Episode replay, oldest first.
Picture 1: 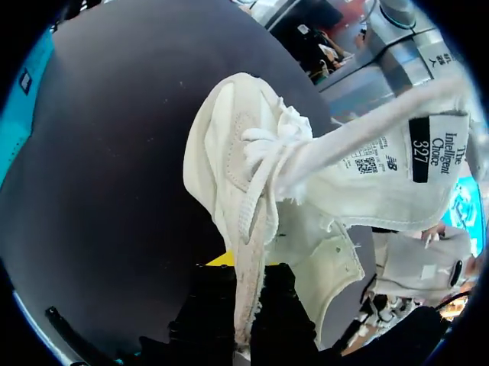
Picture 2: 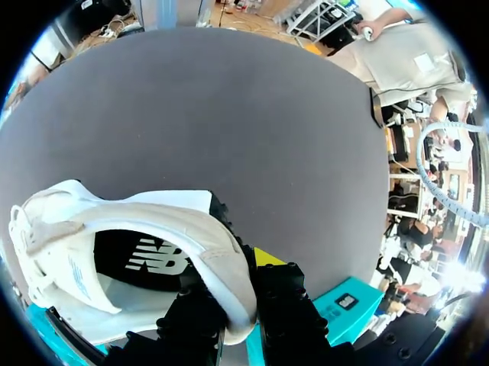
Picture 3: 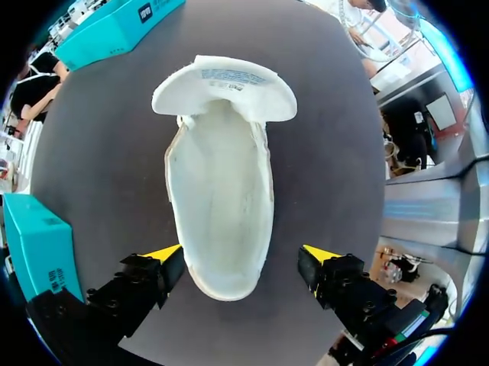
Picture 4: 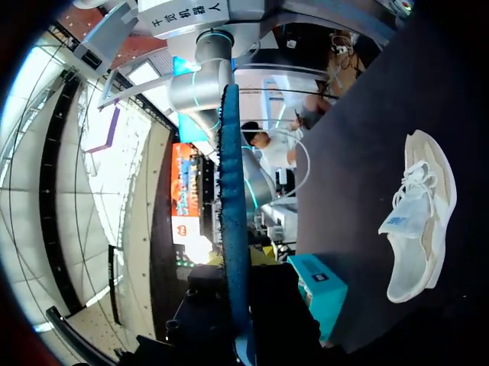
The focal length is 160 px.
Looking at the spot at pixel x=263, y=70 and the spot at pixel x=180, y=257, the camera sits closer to the spot at pixel x=263, y=70.
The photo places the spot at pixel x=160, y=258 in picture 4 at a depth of 505.3 cm.
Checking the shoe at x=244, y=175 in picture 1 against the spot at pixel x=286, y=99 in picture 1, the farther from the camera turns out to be the spot at pixel x=286, y=99 in picture 1.
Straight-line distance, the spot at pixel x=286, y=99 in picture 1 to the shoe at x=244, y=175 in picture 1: 28.6 cm.
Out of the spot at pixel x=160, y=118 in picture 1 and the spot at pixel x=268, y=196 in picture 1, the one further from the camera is the spot at pixel x=160, y=118 in picture 1.
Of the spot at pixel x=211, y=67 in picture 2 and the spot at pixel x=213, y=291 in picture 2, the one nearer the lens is the spot at pixel x=213, y=291 in picture 2.
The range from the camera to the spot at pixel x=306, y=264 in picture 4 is 62.2 cm.
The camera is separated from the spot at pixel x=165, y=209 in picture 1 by 17.7 cm.
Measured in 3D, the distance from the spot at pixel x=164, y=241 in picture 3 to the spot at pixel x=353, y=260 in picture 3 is 22.3 cm.
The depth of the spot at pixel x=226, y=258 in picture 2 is 7.4 cm.
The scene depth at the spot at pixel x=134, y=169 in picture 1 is 16.5 cm.
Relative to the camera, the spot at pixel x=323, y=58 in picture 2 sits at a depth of 29.1 cm.
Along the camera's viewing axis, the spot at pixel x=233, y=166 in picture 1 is 9.1 cm out.
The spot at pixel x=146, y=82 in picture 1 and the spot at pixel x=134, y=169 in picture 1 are 14.0 cm apart.
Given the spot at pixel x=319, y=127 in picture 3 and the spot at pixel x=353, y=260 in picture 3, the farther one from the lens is the spot at pixel x=319, y=127 in picture 3.
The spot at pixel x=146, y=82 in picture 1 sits 17.6 cm from the camera.
